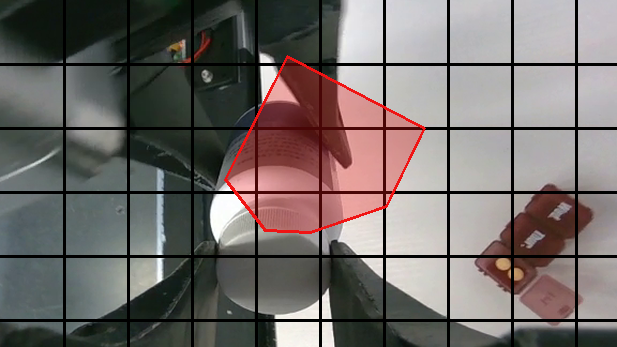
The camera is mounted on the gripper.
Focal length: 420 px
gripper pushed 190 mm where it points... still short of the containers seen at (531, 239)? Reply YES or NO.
NO
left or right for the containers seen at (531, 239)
right
